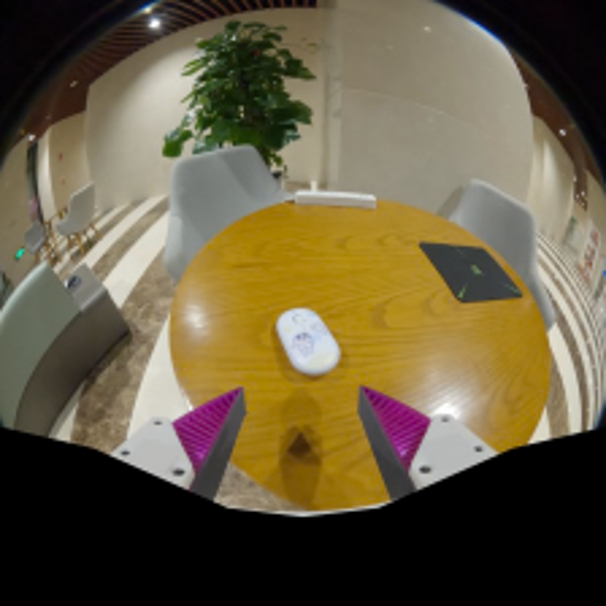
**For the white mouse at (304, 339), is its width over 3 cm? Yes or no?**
yes

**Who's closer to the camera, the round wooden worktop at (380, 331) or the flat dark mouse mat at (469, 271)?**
round wooden worktop

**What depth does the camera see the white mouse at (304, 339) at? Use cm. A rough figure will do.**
28

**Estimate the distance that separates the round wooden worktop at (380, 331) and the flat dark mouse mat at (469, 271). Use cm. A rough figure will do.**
30

